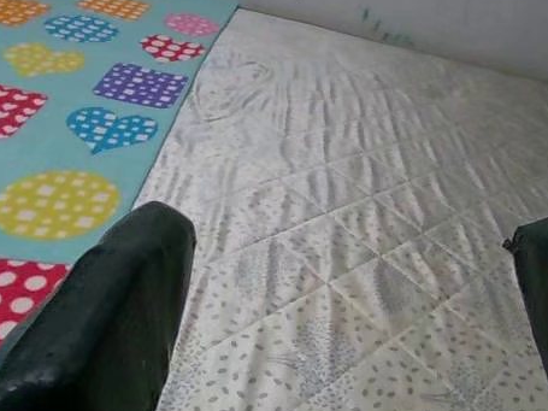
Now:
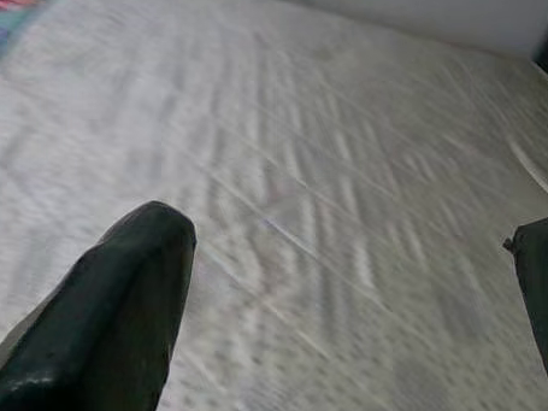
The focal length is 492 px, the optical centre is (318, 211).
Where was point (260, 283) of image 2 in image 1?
[437, 290]
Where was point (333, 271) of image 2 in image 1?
[492, 283]
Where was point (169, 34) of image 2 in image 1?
[308, 78]
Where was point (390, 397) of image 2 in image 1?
out of view
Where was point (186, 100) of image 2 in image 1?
[337, 135]
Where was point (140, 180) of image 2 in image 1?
[321, 202]
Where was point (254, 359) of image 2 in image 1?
[448, 351]
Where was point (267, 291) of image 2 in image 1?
[444, 296]
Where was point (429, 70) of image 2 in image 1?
[531, 107]
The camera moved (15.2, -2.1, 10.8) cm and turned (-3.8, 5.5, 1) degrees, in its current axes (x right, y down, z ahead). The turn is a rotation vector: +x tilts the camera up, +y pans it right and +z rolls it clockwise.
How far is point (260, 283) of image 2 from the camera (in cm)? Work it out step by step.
Same point in image 1: (437, 290)
Lens distortion: small
Without the rotation = (437, 290) rotated by (3.8, -5.5, -1) degrees = (388, 254)
Disparity in x = 388 - 260 = 128 px
Pixels from centre = 388 - 318 = 70 px
Depth = (focal length · move right - pixels from centre · move ahead) / disparity = (492 · 15.2 - 70 · 10.8) / 128 = (7478.4 - 756) / 128 = 6722.4 / 128 = 52.5 cm
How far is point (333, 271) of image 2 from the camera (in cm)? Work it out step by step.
Same point in image 1: (492, 283)
Lens distortion: small
Without the rotation = (492, 283) rotated by (3.8, -5.5, -1) degrees = (440, 246)
Disparity in x = 440 - 333 = 107 px
Pixels from centre = 440 - 318 = 122 px
Depth = (focal length · move right - pixels from centre · move ahead) / disparity = (492 · 15.2 - 122 · 10.8) / 107 = (7478.4 - 1317.6) / 107 = 6160.8 / 107 = 57.6 cm
